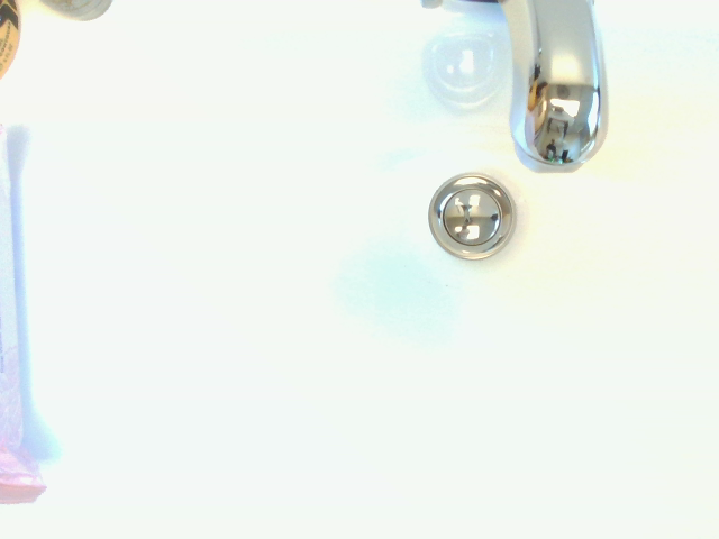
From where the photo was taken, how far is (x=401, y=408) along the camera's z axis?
47.7 centimetres

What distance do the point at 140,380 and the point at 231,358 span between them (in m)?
0.067

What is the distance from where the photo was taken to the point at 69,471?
48.6cm

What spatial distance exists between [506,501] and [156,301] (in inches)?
11.08

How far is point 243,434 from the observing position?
48.1 cm

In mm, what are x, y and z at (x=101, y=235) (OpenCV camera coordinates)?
(-188, -20, 497)

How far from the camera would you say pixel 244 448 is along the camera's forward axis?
0.480 meters

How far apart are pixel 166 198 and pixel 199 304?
8.1 centimetres

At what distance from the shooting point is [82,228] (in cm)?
49.9

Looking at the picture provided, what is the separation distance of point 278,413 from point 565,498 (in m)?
0.205

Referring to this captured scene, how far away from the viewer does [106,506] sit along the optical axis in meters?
0.482

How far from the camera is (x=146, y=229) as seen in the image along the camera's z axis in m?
0.495

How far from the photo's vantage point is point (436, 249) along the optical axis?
0.485m

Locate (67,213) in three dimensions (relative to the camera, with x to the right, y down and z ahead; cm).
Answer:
(-21.3, -3.6, 49.9)

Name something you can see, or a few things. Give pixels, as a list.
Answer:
- drain ring (474,217)
